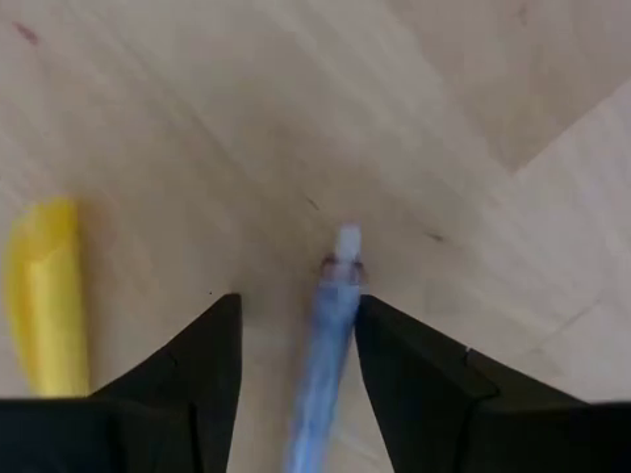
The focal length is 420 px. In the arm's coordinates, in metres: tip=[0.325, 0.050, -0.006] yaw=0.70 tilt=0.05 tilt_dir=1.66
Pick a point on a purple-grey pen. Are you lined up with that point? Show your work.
Purple-grey pen: pixel (326, 344)
Where the gripper would land: (295, 304)
Gap right in the picture ~ 0.009 m
Gap up in the picture ~ -0.008 m
Picture right, in the arm's axes = (cos(yaw), sin(yaw)) = (cos(0.70), sin(0.70)) = (0.765, 0.644)
Picture up, in the arm's axes = (-sin(yaw), cos(yaw)) = (-0.644, 0.765)
Move = gap right * picture right + gap up * picture up = 0.009 * (0.765, 0.644) + (-0.008) * (-0.644, 0.765) = (0.012, 0.000) m
New position = tip + move = (0.325, 0.050) + (0.012, 0.000) = (0.337, 0.050) m
Distance to move = sqrt(0.012**2 + 0.000**2) = 0.012 m
Lined up (within 0.02 m)? 0.012 < 0.02, so yes
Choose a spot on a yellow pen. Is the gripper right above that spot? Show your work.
Yellow pen: pixel (46, 315)
Where the gripper would land: (295, 304)
Gap right in the picture ~ -0.061 m
Gap up in the picture ~ 0.002 m
Picture right, in the arm's axes = (cos(yaw), sin(yaw)) = (cos(0.70), sin(0.70)) = (0.765, 0.644)
Picture up, in the arm's axes = (-sin(yaw), cos(yaw)) = (-0.644, 0.765)
Move = gap right * picture right + gap up * picture up = -0.061 * (0.765, 0.644) + 0.002 * (-0.644, 0.765) = (-0.048, -0.038) m
New position = tip + move = (0.325, 0.050) + (-0.048, -0.038) = (0.277, 0.012) m
Distance to move = sqrt((-0.048)**2 + (-0.038)**2) = 0.061 m
Lined up (within 0.02 m)? 0.061 >= 0.02, so no
